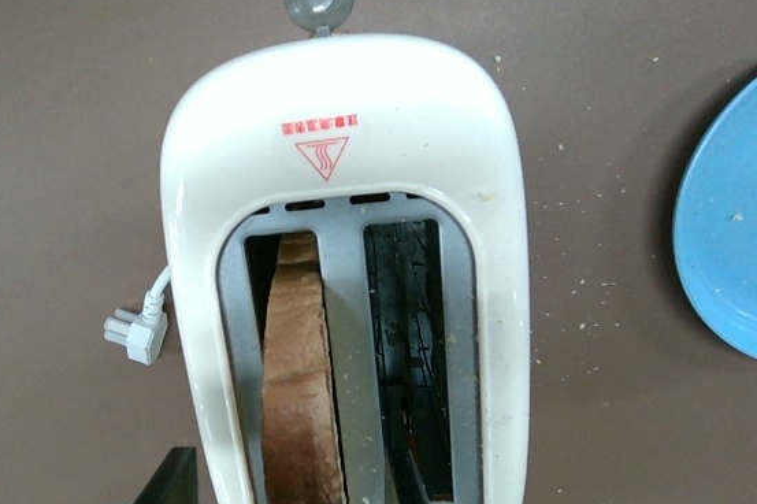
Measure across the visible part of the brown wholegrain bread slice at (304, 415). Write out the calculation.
Physical span: about 1.8 cm
Edges: (262, 420), (334, 412)
Span in the image = sqrt((334 - 262)^2 + (420 - 412)^2) = 72 px
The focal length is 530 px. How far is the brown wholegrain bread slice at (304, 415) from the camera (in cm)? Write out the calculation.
Distance = focal length * physical span / span in the image = 530 * 1.8 / 72 = 13.2 cm
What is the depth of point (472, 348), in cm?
18.6
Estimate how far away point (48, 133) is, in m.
0.34
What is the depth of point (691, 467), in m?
0.37
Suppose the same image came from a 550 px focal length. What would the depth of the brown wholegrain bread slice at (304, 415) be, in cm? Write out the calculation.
Distance = focal length * physical span / span in the image = 550 * 1.8 / 72 = 13.8 cm
